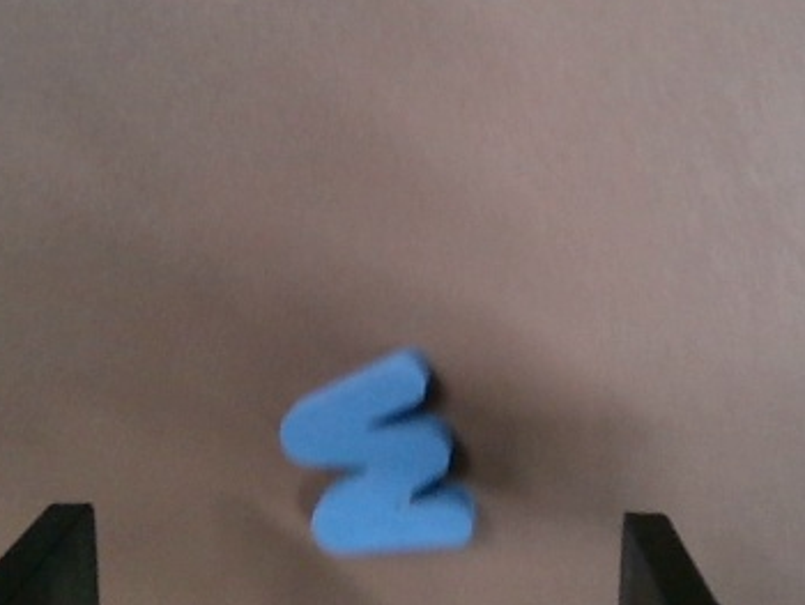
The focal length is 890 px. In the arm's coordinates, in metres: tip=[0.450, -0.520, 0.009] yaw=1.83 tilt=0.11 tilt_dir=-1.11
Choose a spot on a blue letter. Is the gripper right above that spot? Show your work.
Blue letter: at (380, 456)
Spot straight below the gripper: (370, 530)
Gap right in the image ≈ 0.002 m
Gap up in the image ≈ 0.015 m
Image right, in the arm's axes = (cos(yaw), sin(yaw)) = (cos(1.83), sin(1.83)) = (-0.256, 0.967)
Image up, in the arm's axes = (-sin(yaw), cos(yaw)) = (-0.967, -0.256)
Move = gap right × image right + gap up × image up = 0.002 × (-0.256, 0.967) + 0.015 × (-0.967, -0.256) = (-0.015, -0.002) m
New position = tip + move = (0.450, -0.520) + (-0.015, -0.002) = (0.435, -0.522) m
Length of the move = √((-0.015)² + (-0.002)²) = 0.015 m
Lined up (within 0.02 m)? 0.015 < 0.02, so yes
